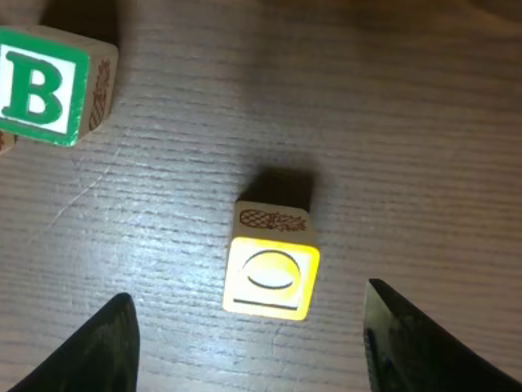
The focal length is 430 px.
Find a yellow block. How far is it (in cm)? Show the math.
Position in the image: (273, 267)
Edges: (226, 272), (313, 284)
Size in the image = sqrt((313 - 226)**2 + (284 - 272)**2) = 88 px
Actual size ~ 3.0 cm
Depth = focal length * actual size / size in the image = 430 * 3.0 / 88 = 14.7 cm
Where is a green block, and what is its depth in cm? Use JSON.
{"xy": [48, 80], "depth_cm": 12.6}
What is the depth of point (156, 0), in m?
0.147
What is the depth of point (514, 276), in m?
0.177
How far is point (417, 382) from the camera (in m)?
0.069
